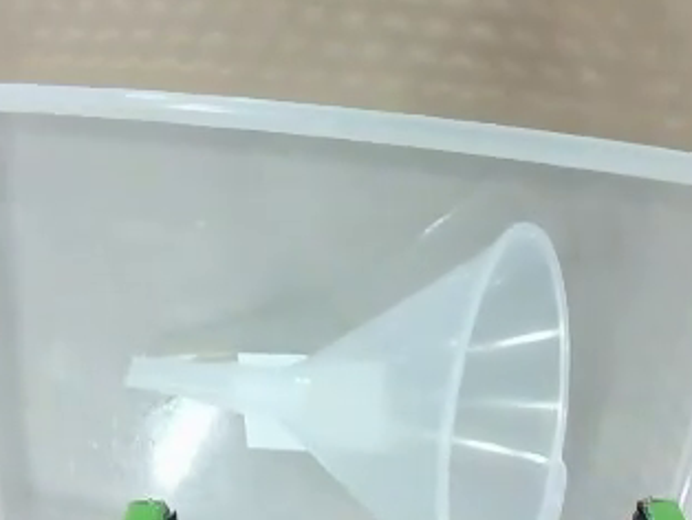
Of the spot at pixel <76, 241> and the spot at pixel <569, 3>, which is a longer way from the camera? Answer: the spot at pixel <76, 241>
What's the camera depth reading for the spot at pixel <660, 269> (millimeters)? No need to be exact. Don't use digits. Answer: two hundred twenty-seven millimetres
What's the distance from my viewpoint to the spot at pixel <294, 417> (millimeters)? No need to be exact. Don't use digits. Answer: two hundred sixty-one millimetres
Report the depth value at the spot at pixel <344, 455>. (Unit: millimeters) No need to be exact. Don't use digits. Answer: two hundred fifty-nine millimetres
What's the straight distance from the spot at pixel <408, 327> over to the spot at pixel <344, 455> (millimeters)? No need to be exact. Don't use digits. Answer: fifty-one millimetres
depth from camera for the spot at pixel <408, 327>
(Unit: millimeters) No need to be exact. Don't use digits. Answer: two hundred forty-four millimetres
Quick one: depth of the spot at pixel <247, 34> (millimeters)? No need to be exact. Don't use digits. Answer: two hundred thirty millimetres
